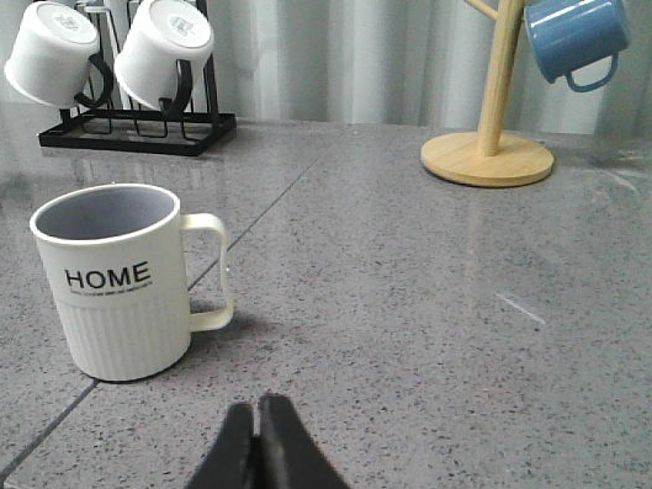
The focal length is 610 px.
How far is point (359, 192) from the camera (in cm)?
58.8
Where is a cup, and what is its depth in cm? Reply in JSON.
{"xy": [141, 323], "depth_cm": 34.1}
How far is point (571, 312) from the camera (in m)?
0.398
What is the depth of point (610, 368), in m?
0.348
